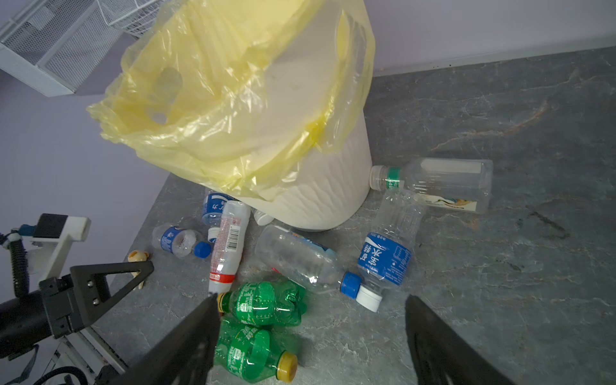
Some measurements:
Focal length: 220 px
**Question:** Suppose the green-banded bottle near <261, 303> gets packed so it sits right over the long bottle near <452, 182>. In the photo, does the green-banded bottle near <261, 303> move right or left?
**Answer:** right

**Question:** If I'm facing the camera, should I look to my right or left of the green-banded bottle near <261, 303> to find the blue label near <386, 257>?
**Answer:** left

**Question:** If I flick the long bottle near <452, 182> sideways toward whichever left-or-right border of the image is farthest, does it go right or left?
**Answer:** left

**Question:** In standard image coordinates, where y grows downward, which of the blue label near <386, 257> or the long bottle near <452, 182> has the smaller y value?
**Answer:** the long bottle

